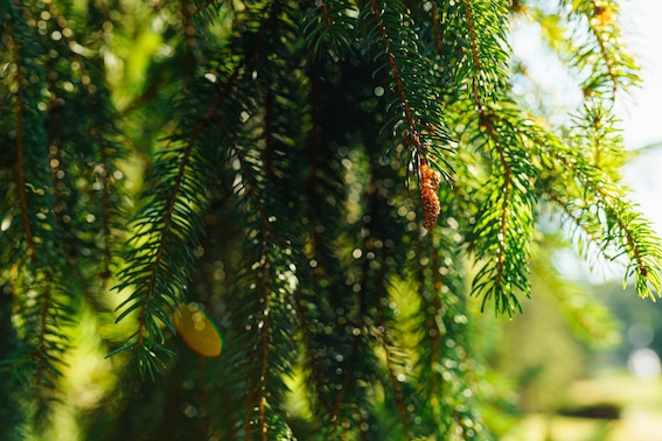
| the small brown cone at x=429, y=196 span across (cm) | 0.8 |
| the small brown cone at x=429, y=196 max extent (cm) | 3.3 |
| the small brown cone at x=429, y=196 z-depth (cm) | 38.0 |
